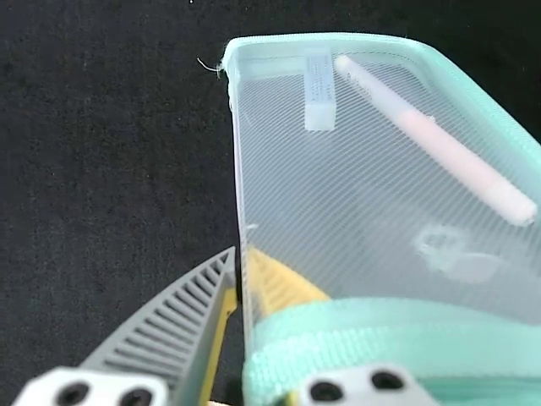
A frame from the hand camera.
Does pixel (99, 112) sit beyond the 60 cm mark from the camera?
no
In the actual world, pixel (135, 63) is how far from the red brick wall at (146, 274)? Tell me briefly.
I can't tell, because I don't see any red brick wall.
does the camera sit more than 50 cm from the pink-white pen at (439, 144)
no
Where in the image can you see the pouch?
(372, 187)
